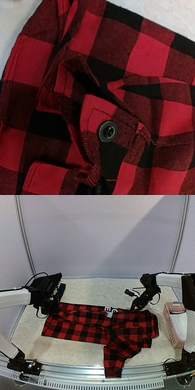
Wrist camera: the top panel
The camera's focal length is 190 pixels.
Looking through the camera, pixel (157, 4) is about 18.2cm away.
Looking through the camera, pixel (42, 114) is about 15.6cm away.
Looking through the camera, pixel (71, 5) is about 14.7cm away.
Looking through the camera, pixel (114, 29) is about 16.2cm away.
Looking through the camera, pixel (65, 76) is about 15.0cm away.
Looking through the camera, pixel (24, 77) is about 14.9cm away.
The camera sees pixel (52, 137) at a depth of 15.8cm.
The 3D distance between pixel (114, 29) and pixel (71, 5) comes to 4.3cm.
